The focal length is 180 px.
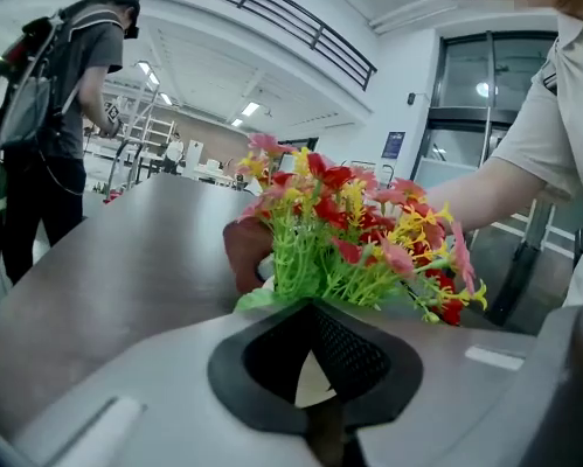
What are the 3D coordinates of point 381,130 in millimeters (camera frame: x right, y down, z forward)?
(1493, -1729, 2421)

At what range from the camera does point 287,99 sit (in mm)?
3297

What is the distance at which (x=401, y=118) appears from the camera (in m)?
2.102

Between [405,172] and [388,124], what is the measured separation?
93.0 centimetres

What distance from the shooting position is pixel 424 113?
6.205 ft

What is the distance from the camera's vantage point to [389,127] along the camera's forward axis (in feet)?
7.513

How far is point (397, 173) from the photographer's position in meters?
2.169

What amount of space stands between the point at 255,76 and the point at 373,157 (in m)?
2.568

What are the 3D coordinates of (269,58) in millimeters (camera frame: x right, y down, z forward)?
(-362, -2295, 1699)

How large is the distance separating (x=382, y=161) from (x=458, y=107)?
1.464 metres

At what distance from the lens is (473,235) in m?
1.525

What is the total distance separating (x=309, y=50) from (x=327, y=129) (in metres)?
2.056

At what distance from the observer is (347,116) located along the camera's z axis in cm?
272.0

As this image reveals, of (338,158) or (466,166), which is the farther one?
(338,158)

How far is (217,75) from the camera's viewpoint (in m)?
2.804

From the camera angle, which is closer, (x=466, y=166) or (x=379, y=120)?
(x=466, y=166)

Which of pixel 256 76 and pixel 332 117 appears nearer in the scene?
pixel 256 76

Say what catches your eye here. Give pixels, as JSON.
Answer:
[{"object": "flower pot", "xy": [245, 250]}]
